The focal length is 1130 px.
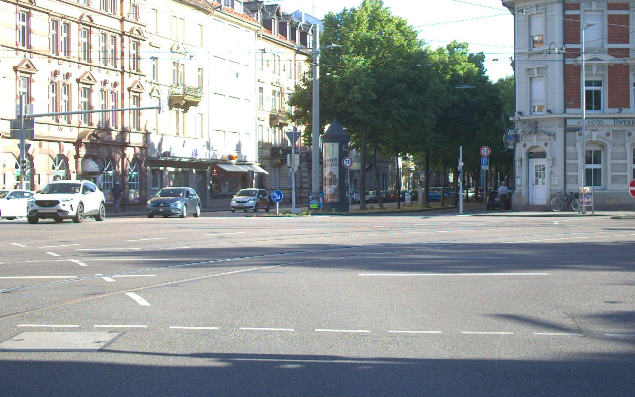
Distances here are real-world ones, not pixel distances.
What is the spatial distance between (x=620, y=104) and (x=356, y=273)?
4340 cm

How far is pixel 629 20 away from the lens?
57449 mm

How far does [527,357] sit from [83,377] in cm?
370

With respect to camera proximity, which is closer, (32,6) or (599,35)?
(599,35)

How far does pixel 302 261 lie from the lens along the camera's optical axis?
19.5m

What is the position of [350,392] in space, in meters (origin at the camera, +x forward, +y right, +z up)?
(7.97, 0.25, -1.38)

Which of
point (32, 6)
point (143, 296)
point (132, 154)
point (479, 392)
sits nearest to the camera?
point (479, 392)

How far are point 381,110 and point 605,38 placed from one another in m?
15.6

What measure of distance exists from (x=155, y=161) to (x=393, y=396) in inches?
2743

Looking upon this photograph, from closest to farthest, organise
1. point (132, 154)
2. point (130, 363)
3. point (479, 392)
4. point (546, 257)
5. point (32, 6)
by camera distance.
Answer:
point (479, 392)
point (130, 363)
point (546, 257)
point (32, 6)
point (132, 154)

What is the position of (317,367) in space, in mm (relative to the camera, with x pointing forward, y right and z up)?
(8881, 14, -1349)

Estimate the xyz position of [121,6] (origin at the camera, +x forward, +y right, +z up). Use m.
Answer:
(72.06, -12.35, 11.89)

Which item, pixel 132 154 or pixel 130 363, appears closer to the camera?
pixel 130 363

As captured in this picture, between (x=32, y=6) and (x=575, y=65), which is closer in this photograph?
(x=575, y=65)

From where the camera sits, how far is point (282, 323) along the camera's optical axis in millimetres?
11378

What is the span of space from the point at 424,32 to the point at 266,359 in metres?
61.8

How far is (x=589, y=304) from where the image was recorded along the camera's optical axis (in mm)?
13454

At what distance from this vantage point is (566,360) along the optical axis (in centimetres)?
948

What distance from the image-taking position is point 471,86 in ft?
260

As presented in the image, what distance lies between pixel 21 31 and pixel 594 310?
171 feet

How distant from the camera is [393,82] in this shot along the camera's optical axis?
68639 millimetres

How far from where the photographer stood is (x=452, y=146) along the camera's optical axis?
262 ft

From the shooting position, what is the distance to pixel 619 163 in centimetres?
5752
